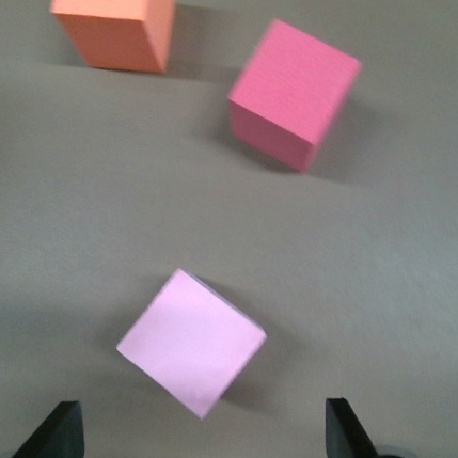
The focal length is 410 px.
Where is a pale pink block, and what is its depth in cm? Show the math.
Position in the image: (192, 342)
Endpoints: (148, 307), (235, 376)
Span in the image = sqrt((235 - 148)**2 + (376 - 307)**2) = 111 px
Real span ~ 6.3 cm
Depth = focal length * real span / span in the image = 410 * 6.3 / 111 = 23.3 cm
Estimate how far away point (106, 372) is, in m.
0.292
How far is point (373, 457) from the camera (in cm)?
11.2
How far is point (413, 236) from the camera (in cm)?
29.3
